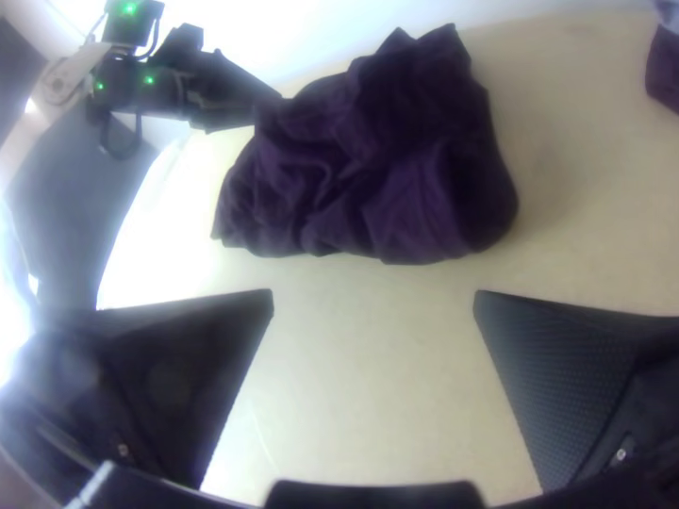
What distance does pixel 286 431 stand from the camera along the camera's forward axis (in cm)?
25.3

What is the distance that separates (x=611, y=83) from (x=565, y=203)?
0.14m

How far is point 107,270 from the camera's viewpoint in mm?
909

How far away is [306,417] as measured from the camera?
0.25 metres

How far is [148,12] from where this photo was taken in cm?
20.3

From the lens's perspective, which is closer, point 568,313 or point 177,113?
point 568,313

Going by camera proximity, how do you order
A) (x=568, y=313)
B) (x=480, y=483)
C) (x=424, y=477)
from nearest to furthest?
(x=568, y=313) < (x=480, y=483) < (x=424, y=477)

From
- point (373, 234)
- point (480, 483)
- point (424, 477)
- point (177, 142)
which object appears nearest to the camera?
point (480, 483)

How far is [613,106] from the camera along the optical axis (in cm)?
17.4

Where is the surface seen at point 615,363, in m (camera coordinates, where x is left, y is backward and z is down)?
(-0.049, -0.041, 0.022)

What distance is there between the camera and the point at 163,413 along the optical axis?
5.9cm

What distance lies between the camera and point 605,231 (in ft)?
0.52

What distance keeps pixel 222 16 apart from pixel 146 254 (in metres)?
0.55

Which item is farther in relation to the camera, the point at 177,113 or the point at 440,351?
the point at 177,113

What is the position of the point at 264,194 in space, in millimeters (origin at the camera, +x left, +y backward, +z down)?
(75, -310, -57)

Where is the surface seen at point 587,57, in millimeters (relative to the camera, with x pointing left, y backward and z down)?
(-237, -200, -187)

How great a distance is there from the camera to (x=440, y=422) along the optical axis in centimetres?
18.5

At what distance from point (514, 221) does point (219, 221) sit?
30.5 centimetres

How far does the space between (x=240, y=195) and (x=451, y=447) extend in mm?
296

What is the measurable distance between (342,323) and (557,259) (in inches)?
6.72

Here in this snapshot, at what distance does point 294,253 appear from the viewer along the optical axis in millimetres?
319

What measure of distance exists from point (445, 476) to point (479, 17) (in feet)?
1.85
